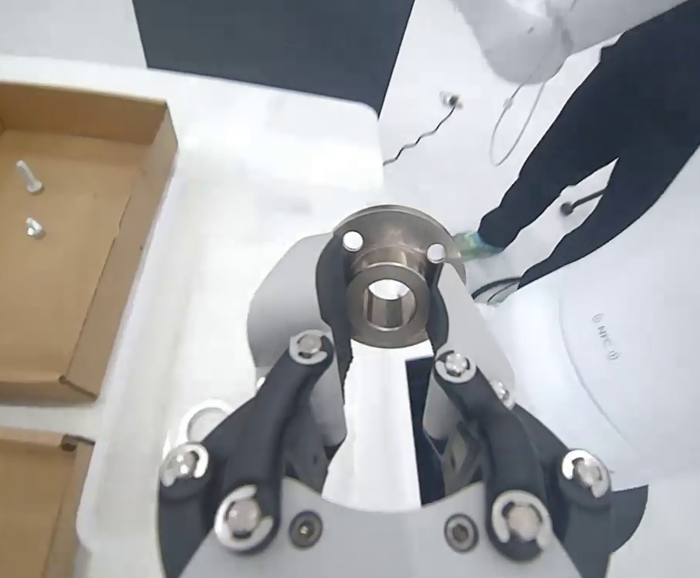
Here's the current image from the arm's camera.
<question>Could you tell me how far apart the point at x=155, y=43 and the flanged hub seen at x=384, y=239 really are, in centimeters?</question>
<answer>Roughly 127.6 centimeters in a straight line.</answer>
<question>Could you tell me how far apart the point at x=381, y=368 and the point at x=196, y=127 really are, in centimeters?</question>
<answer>Roughly 40.6 centimeters in a straight line.</answer>
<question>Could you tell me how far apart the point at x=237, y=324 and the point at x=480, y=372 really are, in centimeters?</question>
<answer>Roughly 33.5 centimeters in a straight line.</answer>
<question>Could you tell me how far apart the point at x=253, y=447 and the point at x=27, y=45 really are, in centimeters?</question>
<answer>Roughly 229.8 centimeters in a straight line.</answer>
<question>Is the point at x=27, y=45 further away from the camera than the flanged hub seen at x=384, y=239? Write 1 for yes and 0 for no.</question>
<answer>1</answer>
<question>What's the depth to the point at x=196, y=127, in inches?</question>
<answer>Maybe 19.8 inches.</answer>
